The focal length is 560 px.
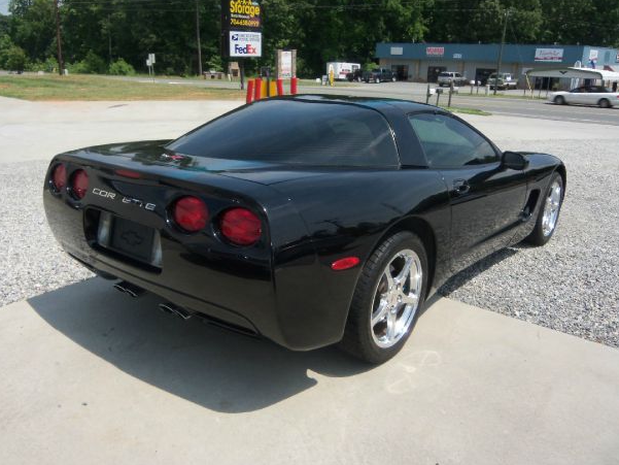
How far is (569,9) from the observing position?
258ft

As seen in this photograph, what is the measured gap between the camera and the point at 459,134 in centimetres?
396

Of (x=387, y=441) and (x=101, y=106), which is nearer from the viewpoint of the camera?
(x=387, y=441)

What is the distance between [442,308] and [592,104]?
3333cm

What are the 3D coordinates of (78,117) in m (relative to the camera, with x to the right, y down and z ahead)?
(-6.49, -3.24, 15.75)

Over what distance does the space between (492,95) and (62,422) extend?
44324mm

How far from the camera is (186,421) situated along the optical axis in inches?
97.0

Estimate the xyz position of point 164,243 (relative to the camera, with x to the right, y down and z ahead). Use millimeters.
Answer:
(-645, 50, 2489)

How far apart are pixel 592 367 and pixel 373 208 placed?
60.4 inches

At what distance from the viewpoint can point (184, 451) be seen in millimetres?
2278

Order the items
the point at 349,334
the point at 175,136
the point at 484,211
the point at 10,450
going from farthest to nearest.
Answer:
the point at 175,136 → the point at 484,211 → the point at 349,334 → the point at 10,450

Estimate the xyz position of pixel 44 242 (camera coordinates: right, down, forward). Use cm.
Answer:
(-223, 9, 471)

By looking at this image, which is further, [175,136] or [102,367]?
[175,136]

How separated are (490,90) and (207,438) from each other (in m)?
54.2

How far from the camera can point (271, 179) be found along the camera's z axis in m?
2.49

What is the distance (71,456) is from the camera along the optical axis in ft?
7.31

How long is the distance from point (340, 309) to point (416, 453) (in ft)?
2.22

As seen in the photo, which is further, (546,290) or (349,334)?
(546,290)

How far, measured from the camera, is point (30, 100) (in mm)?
20850

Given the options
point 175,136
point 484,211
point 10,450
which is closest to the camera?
point 10,450

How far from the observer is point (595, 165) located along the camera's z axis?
32.4ft

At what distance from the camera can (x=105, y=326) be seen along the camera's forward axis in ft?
10.8

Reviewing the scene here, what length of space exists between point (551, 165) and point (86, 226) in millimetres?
3763
